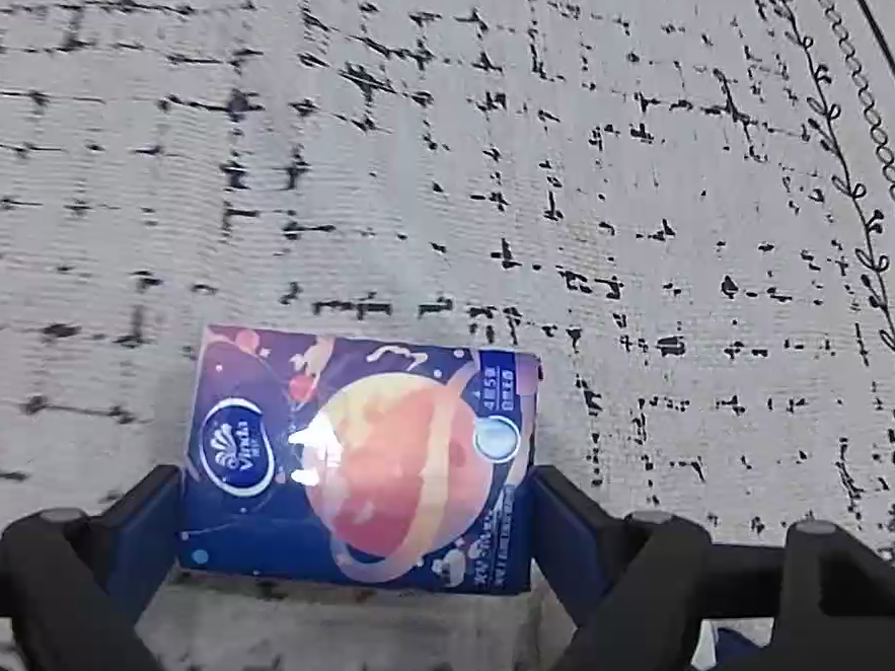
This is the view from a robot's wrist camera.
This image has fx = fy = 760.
required jaw opening for the blue tissue pack: 6.5 centimetres
the blue tissue pack or the bedspread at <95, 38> in front: The blue tissue pack
the blue tissue pack at <338, 458> → the bedspread at <95, 38> length: 16.7 centimetres
